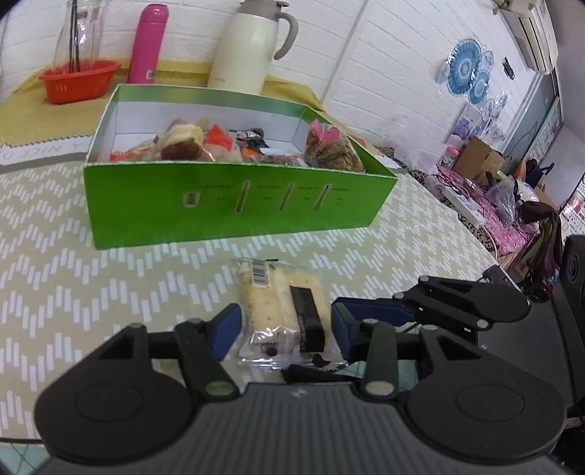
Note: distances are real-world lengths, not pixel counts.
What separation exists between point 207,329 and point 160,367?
0.06 meters

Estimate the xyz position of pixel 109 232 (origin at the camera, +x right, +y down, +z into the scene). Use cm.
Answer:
(-13.2, -0.7, 15.4)

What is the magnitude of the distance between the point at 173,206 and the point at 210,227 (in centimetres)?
3.7

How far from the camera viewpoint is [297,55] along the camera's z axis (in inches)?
24.88

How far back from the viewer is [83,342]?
0.362 ft

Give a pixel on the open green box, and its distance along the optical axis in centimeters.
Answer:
(234, 205), 19.4 centimeters

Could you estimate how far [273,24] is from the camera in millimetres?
451

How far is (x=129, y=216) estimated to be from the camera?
0.15 m

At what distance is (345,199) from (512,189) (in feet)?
4.12

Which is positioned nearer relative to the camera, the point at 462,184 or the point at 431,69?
the point at 431,69

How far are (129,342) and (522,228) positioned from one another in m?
1.76

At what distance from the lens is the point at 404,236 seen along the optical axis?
1.077 feet

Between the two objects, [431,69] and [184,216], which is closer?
[184,216]

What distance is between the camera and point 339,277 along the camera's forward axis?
0.756 ft

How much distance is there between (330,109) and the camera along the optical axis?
2.676 ft

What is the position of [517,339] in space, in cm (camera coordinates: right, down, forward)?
(12.3, 5.5, 11.2)

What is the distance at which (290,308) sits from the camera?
169 millimetres

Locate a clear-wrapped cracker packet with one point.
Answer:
[282,311]

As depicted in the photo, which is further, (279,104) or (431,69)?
(431,69)
